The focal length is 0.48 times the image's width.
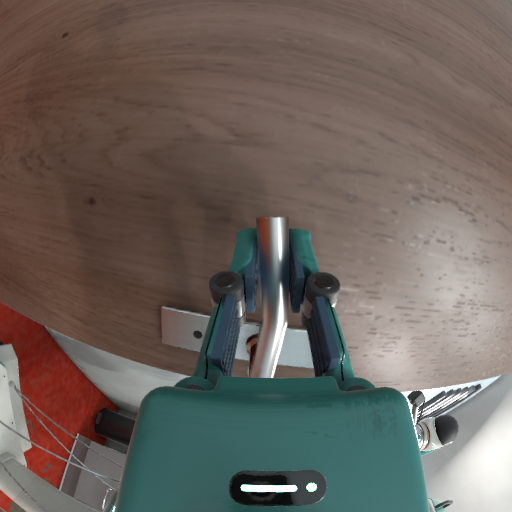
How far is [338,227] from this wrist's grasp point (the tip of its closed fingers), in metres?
0.07

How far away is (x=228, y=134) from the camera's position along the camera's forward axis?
16.0 cm

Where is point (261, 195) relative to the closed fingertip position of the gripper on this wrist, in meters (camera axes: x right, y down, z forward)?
(-0.006, -0.046, 0.036)

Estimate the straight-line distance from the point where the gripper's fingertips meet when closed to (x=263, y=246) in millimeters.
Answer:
18

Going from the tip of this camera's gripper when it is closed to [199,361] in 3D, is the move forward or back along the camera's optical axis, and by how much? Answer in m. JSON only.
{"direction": "back", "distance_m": 0.056}

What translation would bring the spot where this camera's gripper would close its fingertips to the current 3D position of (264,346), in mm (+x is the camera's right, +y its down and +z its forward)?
(-5, 49, -4)

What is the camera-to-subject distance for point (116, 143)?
0.16 m

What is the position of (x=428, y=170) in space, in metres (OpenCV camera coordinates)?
(0.141, -0.070, 0.157)

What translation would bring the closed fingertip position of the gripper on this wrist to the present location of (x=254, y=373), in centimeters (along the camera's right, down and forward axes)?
(-1.1, 7.1, 0.4)

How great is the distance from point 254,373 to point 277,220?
0.309 feet

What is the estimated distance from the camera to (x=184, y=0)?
0.401 ft

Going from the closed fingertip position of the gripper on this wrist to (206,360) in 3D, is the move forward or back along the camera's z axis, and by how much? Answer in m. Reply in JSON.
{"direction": "back", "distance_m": 0.060}

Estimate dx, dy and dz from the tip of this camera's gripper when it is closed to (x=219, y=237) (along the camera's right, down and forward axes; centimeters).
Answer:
(-3.7, -1.6, 4.6)

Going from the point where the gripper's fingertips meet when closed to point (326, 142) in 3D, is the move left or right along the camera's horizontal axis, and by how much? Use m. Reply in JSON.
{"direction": "right", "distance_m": 0.041}

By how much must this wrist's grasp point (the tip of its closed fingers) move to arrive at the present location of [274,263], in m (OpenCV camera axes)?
(-0.001, 0.002, -0.016)

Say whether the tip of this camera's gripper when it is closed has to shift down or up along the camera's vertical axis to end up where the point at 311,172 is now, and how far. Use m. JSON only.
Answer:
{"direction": "up", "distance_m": 0.062}

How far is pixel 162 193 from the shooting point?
0.17 metres

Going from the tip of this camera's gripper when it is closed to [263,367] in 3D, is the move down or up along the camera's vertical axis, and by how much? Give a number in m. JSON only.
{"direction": "down", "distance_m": 0.065}

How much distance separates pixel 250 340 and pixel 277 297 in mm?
88
